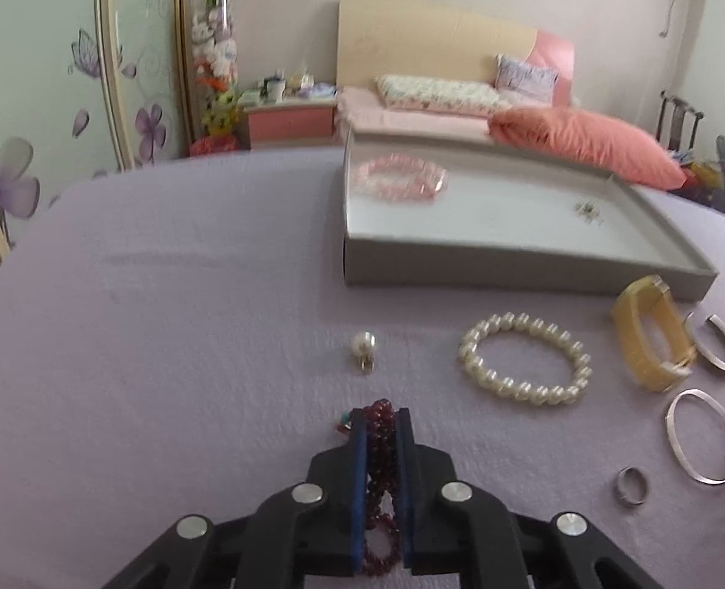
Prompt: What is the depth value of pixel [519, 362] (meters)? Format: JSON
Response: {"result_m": 0.186}

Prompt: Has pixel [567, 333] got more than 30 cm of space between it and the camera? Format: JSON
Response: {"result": false}

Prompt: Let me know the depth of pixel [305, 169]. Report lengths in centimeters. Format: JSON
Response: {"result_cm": 35.6}

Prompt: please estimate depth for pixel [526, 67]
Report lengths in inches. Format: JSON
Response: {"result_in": 69.6}

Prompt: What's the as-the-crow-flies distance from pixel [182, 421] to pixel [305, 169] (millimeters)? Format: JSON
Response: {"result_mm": 274}

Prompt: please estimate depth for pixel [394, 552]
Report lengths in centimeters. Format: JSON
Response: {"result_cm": 11.1}

